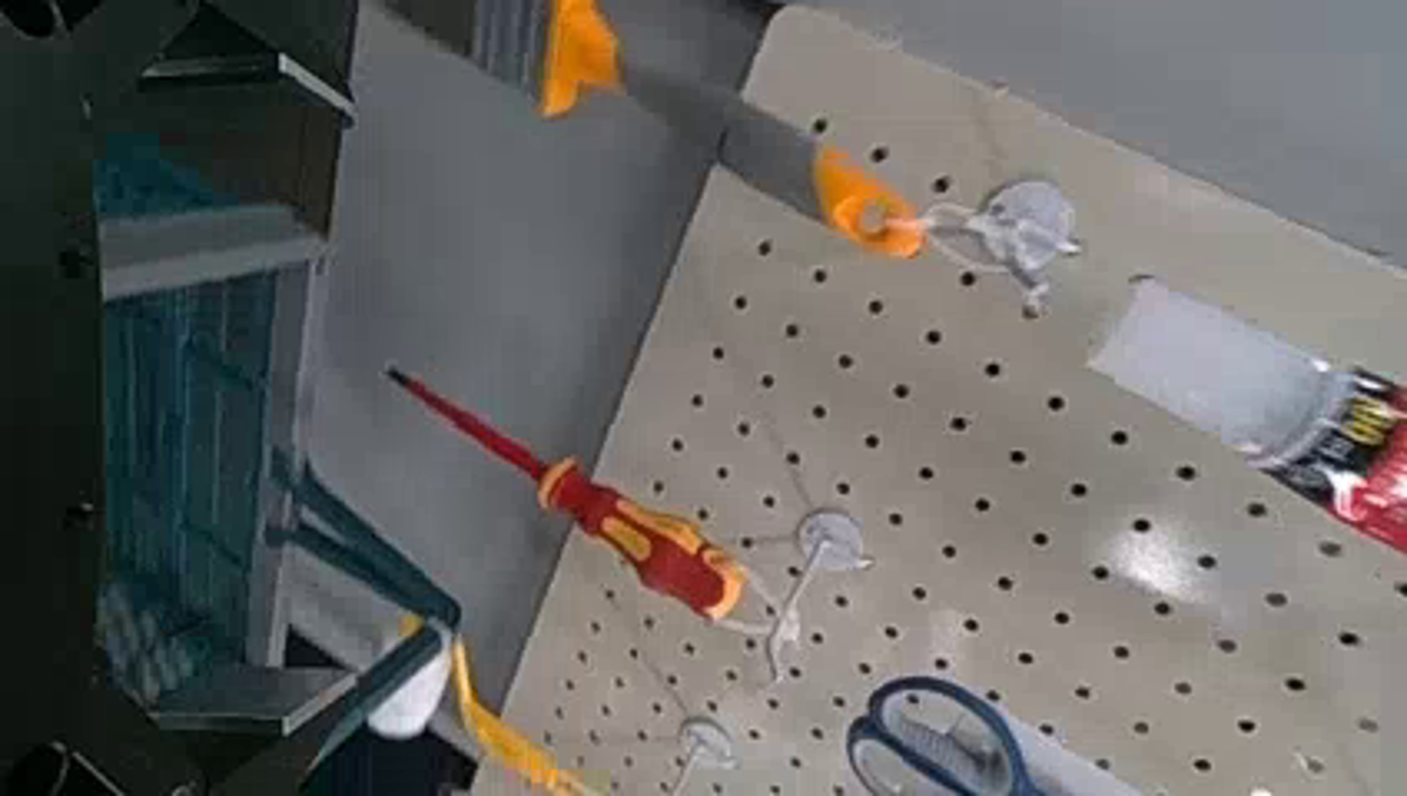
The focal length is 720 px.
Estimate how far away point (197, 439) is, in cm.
37.6
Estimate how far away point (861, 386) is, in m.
0.335
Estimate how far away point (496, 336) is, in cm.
45.6
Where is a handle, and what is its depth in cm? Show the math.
Pixel: (681, 565)
Opposite edges: (543, 488), (742, 593)
Apparent span = √((742 - 543)² + (593 - 488)²) = 225 px
True span ≈ 9.8 cm
Depth = focal length × true span / apparent span = 720 × 9.8 / 225 = 31.4 cm
